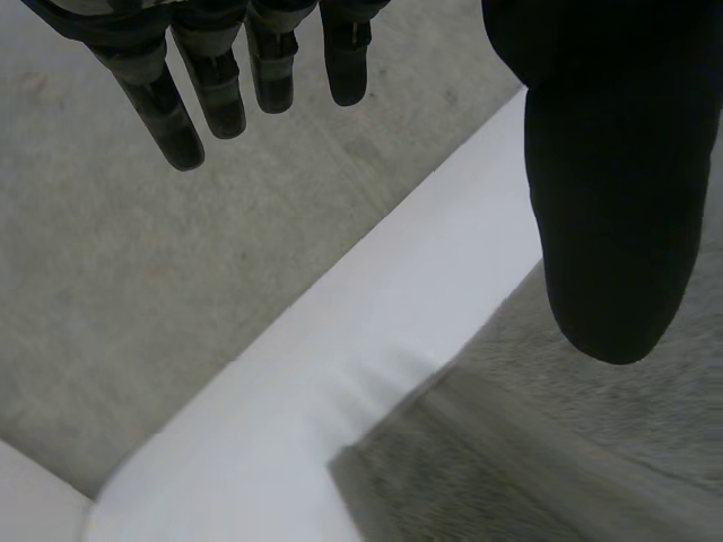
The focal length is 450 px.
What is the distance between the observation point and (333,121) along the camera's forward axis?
651 millimetres

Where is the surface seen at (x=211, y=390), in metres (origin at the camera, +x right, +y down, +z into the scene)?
(-0.203, 0.155, 0.595)

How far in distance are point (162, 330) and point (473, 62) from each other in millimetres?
638

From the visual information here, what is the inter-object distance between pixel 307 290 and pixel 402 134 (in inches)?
11.25

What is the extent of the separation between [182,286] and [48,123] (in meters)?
0.24

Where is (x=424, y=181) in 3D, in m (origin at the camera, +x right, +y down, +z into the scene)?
(0.098, -0.149, 0.704)

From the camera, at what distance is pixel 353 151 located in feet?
2.19

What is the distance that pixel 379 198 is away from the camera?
691 millimetres

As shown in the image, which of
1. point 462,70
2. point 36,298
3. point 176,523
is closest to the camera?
point 176,523

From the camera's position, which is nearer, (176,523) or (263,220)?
(176,523)

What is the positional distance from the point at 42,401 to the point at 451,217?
0.56 m

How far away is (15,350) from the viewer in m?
0.53

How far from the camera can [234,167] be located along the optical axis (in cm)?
60.5

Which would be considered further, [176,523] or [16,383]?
[16,383]

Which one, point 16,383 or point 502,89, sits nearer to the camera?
point 16,383

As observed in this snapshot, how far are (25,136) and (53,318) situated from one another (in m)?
0.22

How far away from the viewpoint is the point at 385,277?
0.53 m

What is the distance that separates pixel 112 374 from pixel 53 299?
11.8cm

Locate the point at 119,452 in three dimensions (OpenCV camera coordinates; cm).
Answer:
(-32.4, 23.6, 58.5)

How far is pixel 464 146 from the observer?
28.22 inches

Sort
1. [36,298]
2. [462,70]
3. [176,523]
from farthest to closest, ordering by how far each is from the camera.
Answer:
[462,70]
[36,298]
[176,523]

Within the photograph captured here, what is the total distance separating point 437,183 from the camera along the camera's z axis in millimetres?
664

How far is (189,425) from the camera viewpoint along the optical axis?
55.0 centimetres
